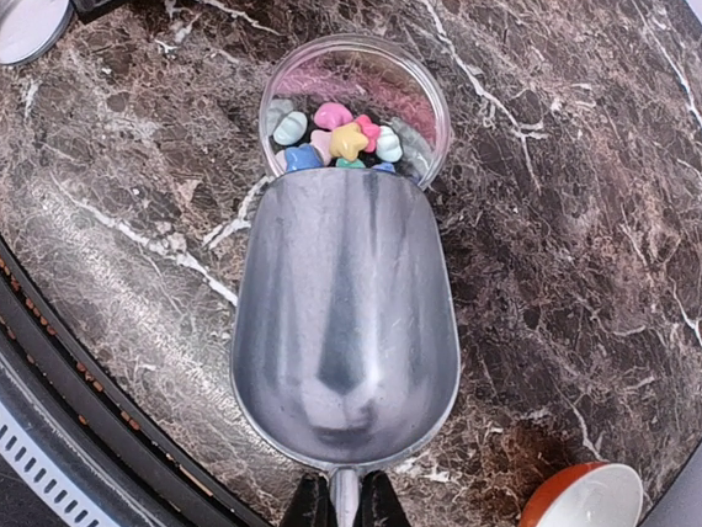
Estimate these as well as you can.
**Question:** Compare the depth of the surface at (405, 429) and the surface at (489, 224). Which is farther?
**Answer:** The surface at (489, 224)

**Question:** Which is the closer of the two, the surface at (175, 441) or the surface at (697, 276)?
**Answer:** The surface at (175, 441)

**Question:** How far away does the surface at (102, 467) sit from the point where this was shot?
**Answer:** Approx. 23.5 cm

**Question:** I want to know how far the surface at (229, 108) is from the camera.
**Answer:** Approx. 25.7 cm

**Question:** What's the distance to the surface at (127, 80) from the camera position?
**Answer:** Approx. 24.5 cm

